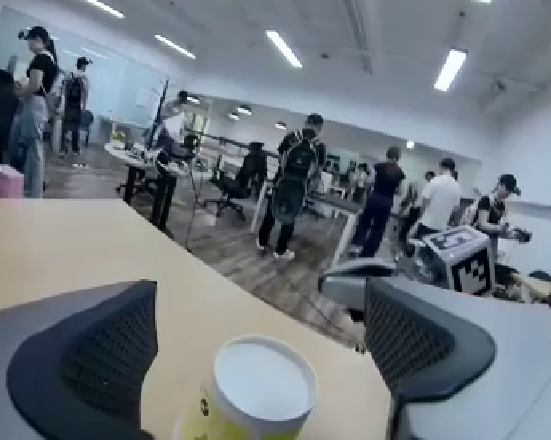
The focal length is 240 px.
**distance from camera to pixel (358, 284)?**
25.6 cm.

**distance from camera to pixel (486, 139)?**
385.3 cm.

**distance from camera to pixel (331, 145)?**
530.1 cm.

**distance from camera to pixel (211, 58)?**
502.7 cm.

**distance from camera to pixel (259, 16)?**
364.3 cm.

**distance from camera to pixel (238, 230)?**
329.7 cm.

